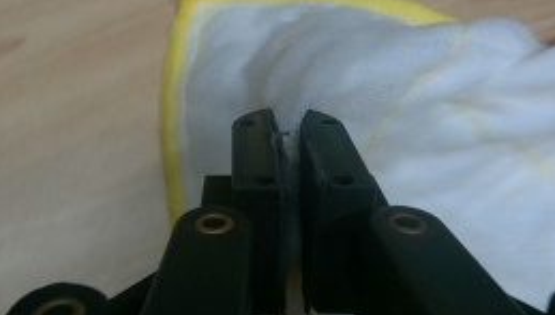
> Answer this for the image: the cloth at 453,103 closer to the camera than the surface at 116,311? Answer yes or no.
no
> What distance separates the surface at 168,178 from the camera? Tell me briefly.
Depth: 13 centimetres.
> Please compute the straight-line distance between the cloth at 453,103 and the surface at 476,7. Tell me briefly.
Somewhere around 6 centimetres.
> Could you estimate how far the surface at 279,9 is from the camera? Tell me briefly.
Around 16 centimetres.
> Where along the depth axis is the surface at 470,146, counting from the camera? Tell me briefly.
The camera is 13 centimetres from the surface at 470,146.
